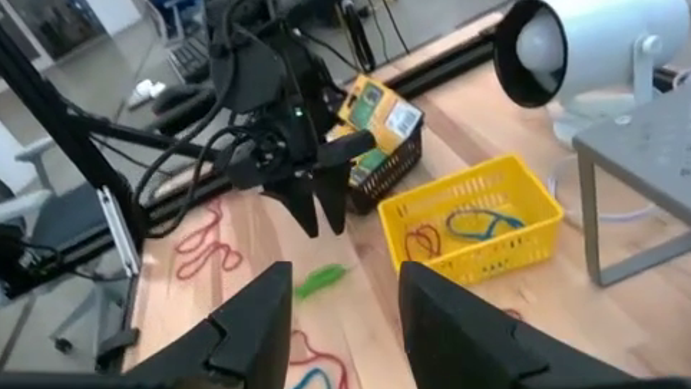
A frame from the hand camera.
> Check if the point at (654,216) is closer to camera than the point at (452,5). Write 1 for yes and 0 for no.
1
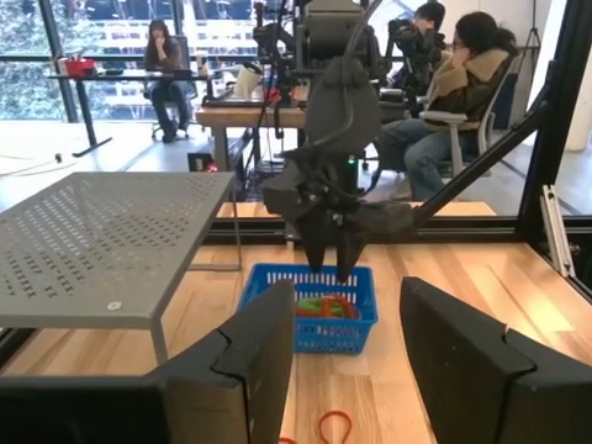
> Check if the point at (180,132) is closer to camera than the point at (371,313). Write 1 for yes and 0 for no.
0
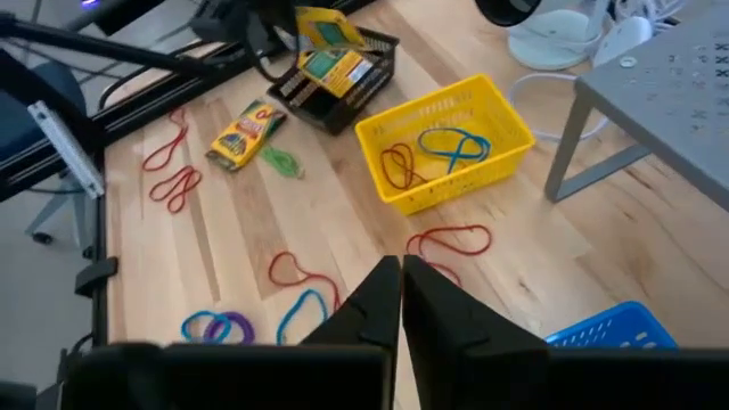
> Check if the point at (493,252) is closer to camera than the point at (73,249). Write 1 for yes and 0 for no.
1
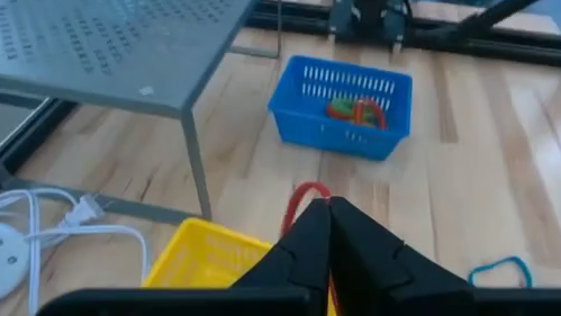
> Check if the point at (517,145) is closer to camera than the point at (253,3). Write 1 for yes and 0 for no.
0
